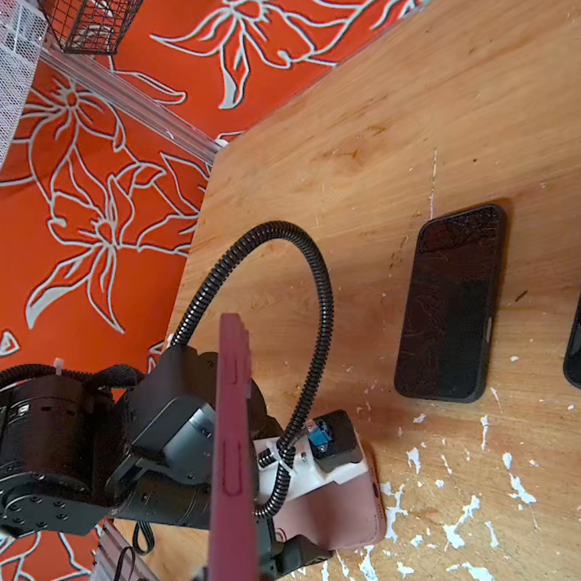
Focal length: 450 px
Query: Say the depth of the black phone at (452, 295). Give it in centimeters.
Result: 36.1 centimeters
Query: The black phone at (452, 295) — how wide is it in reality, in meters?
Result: 0.072 meters
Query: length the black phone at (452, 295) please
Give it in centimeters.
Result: 15.0 centimeters
